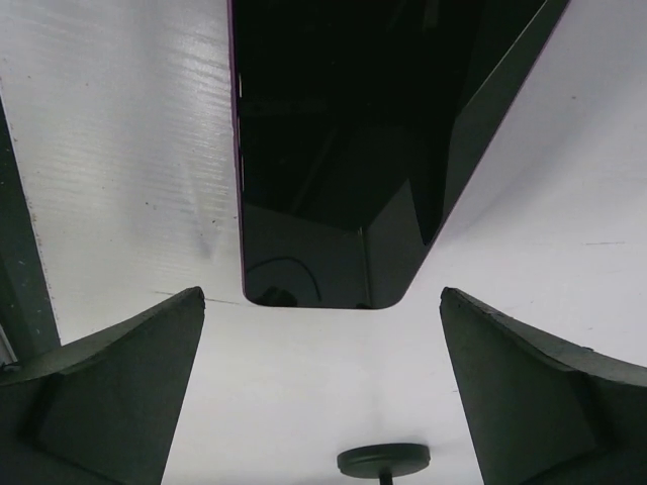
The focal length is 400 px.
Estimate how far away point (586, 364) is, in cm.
7.6
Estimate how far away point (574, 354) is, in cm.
8.3
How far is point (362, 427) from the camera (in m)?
0.383
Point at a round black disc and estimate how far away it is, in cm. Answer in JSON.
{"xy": [394, 459], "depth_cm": 43.8}
